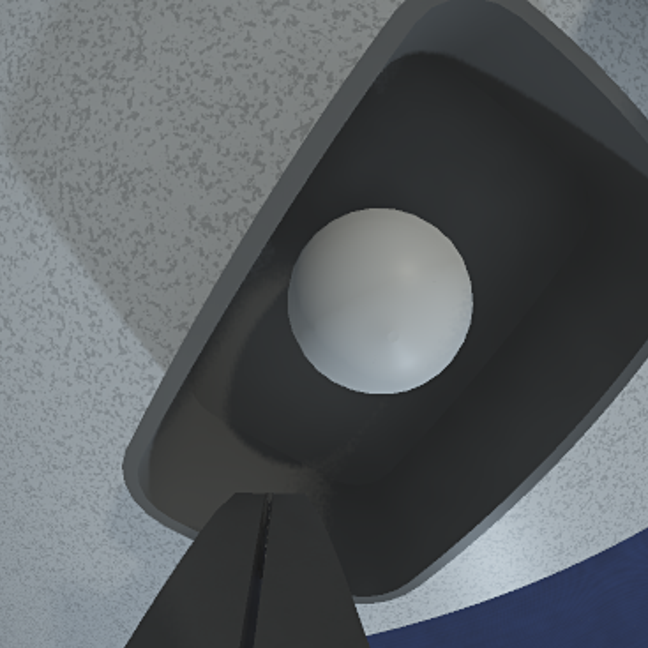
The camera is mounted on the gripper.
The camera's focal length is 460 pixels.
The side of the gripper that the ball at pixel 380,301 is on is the right.
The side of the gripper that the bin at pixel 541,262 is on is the right.
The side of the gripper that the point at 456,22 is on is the right.
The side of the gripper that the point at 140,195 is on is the left.
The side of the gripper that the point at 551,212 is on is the right.
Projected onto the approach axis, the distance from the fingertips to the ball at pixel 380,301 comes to 4.0 cm.
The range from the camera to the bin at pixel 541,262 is 18.6 cm.
